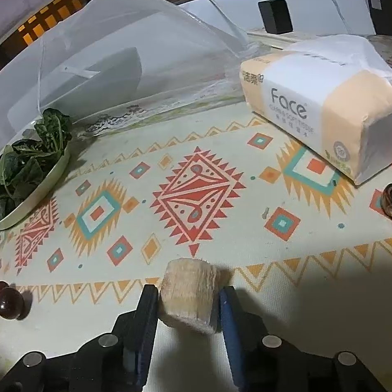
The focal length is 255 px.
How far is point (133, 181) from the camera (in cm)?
22.9
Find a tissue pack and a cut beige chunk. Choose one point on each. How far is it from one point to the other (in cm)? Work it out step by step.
Tissue pack: pixel (331, 105), depth ≈ 11.8 cm
Cut beige chunk: pixel (187, 299), depth ≈ 10.8 cm
Offset in the image plane ≈ 13.2 cm
Depth offset = 11.8 - 10.8 = 1.0 cm
Straight-line distance = √(offset in the image plane² + depth offset²) = √(13.2² + 1.0²) = 13.2 cm
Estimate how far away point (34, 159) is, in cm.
24.1
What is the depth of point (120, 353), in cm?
7.5
